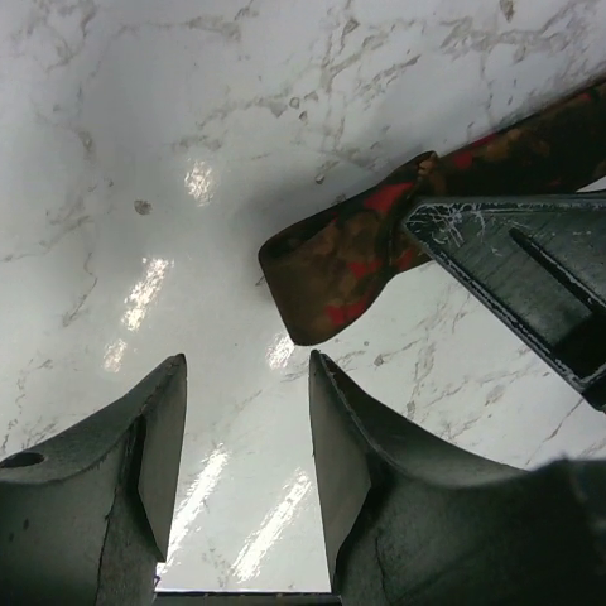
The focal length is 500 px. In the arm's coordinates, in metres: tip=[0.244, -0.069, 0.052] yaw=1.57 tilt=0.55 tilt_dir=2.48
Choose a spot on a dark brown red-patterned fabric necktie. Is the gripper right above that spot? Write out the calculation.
Dark brown red-patterned fabric necktie: at (330, 264)
Where the gripper would land: (205, 305)
Gap right in the image ≈ 0.037 m
Gap up in the image ≈ 0.021 m
Image right, in the arm's axes = (cos(yaw), sin(yaw)) = (cos(1.57), sin(1.57)) = (0.001, 1.000)
Image up, in the arm's axes = (-sin(yaw), cos(yaw)) = (-1.000, 0.001)
Move = gap right × image right + gap up × image up = 0.037 × (0.001, 1.000) + 0.021 × (-1.000, 0.001) = (-0.021, 0.037) m
Target = tip + move = (0.244, -0.069) + (-0.021, 0.037) = (0.223, -0.032) m
Length of the move = √((-0.021)² + 0.037²) = 0.043 m
Lined up (within 0.02 m)? 0.043 ≥ 0.02, so no
